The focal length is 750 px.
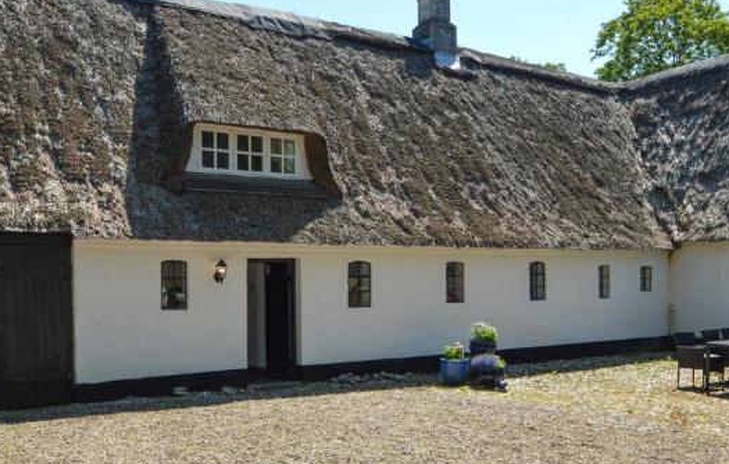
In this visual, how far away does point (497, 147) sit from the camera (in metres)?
17.5

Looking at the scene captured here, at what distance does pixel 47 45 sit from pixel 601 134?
13.8 metres

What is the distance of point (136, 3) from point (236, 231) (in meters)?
5.71

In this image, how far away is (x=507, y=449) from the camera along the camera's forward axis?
8557 millimetres

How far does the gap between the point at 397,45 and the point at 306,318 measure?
7.82 meters

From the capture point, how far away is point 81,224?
11360 millimetres

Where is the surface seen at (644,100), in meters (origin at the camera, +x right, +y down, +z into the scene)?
(8.37, -3.89, 22.10)

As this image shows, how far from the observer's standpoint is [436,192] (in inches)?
605

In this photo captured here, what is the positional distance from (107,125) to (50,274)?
2.72m

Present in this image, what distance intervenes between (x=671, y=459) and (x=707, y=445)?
0.94 metres

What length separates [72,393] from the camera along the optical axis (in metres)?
11.8

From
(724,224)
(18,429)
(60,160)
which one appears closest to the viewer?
(18,429)

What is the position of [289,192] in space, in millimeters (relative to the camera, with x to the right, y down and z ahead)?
(-1330, -698, 13638)

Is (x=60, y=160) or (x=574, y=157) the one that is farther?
(x=574, y=157)

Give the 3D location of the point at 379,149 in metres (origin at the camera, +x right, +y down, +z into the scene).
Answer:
(0.33, -1.67, 15.42)

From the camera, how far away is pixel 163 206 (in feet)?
40.3

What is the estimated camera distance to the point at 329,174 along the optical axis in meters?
14.0

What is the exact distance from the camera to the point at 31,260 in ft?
38.0

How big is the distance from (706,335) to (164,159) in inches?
432

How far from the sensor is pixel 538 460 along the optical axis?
8.04m

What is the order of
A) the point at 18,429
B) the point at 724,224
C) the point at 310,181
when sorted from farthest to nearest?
the point at 724,224 > the point at 310,181 > the point at 18,429

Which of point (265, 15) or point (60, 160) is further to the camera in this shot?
point (265, 15)
